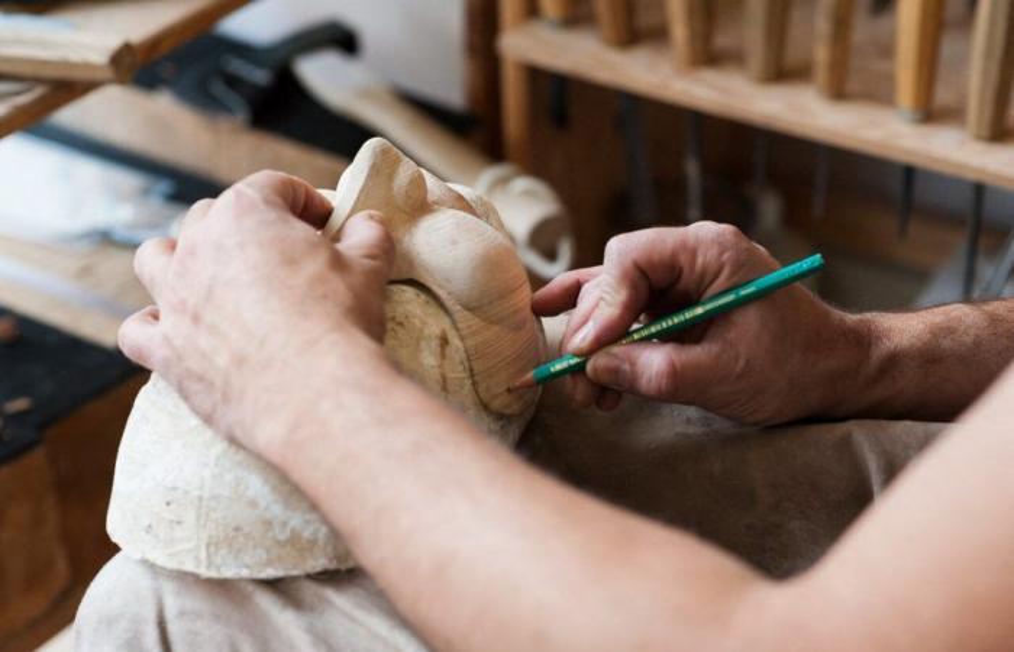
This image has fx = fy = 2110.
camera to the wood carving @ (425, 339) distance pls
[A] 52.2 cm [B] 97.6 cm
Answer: [B]
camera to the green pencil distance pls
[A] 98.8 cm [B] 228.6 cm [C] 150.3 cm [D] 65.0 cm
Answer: [A]
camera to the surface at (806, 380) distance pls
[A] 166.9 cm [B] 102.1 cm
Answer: [B]
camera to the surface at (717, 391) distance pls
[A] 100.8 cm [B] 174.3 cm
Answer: [A]
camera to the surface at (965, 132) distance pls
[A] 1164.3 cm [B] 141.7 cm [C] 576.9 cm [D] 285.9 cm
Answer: [B]
